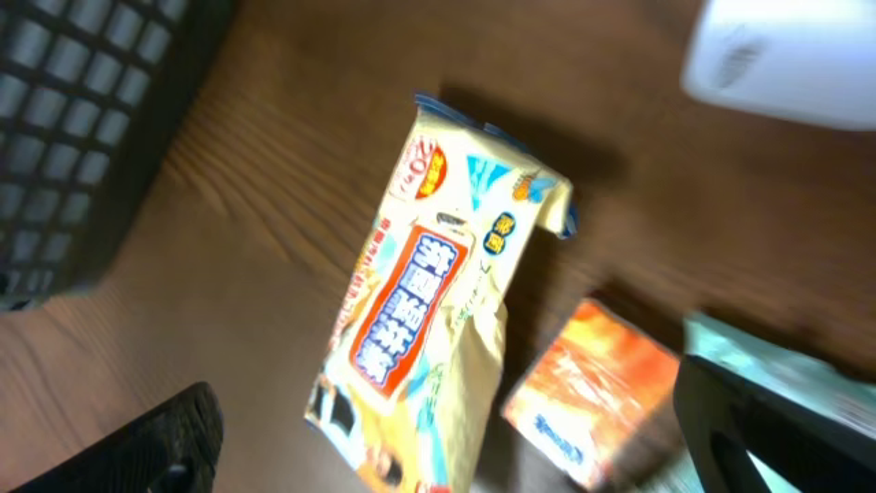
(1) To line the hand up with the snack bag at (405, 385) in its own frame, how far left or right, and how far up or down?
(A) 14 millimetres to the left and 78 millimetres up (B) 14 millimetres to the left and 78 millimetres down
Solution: (B) 14 millimetres to the left and 78 millimetres down
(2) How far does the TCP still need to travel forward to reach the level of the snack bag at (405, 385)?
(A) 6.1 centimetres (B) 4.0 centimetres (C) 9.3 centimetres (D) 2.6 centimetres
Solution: (C) 9.3 centimetres
